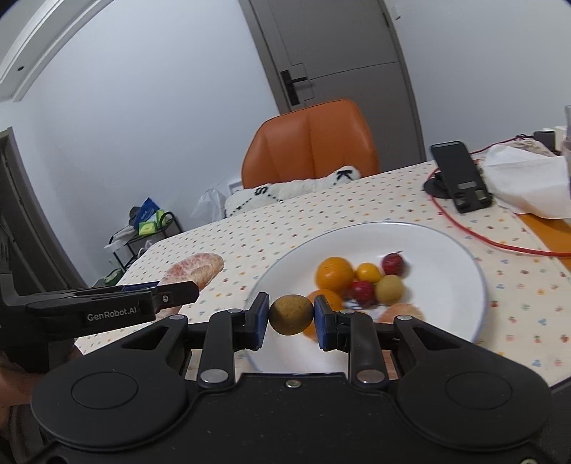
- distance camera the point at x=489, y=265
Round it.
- approximately 0.2 m
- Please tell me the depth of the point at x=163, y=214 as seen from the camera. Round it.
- approximately 1.8 m
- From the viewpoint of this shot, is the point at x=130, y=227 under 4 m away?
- yes
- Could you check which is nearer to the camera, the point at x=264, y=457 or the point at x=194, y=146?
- the point at x=264, y=457
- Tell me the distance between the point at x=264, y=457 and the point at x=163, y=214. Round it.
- approximately 2.0 m
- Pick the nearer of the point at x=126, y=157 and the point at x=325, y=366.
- the point at x=325, y=366
